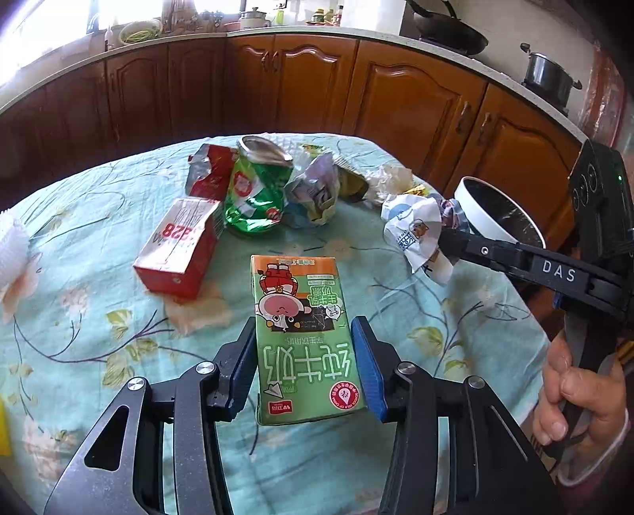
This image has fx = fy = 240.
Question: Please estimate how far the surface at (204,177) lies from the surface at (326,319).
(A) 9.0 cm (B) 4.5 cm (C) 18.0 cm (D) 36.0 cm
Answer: (C) 18.0 cm

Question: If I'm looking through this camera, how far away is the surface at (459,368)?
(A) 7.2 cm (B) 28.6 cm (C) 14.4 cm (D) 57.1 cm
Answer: (C) 14.4 cm

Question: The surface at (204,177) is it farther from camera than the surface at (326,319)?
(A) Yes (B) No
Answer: (A) Yes

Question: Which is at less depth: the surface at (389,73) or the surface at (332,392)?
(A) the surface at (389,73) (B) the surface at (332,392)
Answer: (B) the surface at (332,392)

